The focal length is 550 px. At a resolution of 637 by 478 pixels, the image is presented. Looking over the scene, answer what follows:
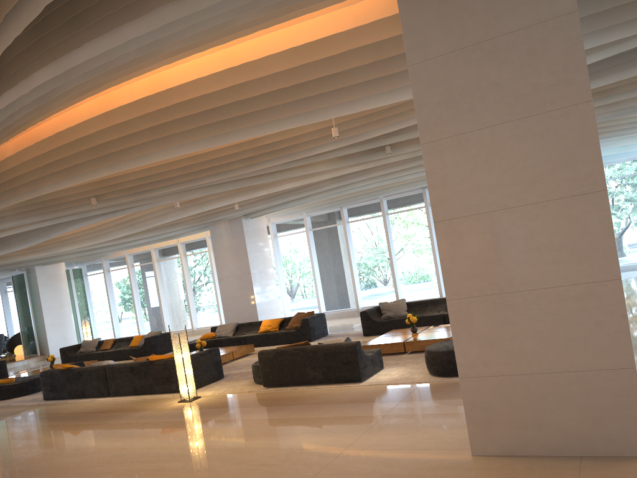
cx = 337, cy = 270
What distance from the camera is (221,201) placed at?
41.9ft

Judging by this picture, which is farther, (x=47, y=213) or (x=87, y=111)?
(x=47, y=213)

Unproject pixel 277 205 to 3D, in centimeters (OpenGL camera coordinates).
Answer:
(-167, 180, -1524)

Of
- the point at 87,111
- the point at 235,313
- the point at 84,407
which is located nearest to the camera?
the point at 87,111

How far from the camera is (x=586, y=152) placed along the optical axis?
3847mm

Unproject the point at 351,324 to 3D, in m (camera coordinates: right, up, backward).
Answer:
(0.38, -1.50, -15.42)

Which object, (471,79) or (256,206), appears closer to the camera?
(471,79)

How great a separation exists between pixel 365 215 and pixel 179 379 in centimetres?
1019

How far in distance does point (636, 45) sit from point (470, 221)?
141 inches

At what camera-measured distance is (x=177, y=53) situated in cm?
512

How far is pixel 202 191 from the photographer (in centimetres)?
1069

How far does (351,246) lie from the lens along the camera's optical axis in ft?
58.2

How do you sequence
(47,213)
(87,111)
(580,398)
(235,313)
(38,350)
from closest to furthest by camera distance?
(580,398) < (87,111) < (47,213) < (235,313) < (38,350)

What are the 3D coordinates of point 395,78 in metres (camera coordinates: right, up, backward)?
(0.67, 2.22, -6.38)

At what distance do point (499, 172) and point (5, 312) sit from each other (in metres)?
27.2

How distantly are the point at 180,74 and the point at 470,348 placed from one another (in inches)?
169

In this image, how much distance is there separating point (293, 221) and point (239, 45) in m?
12.9

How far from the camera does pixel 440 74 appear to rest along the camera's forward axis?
4.25m

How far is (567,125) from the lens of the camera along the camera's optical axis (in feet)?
12.7

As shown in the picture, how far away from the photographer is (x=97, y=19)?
3927 mm

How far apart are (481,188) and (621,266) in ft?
51.3

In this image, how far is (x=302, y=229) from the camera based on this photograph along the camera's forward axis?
18489 mm

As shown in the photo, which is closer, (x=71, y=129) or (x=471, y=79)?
(x=471, y=79)
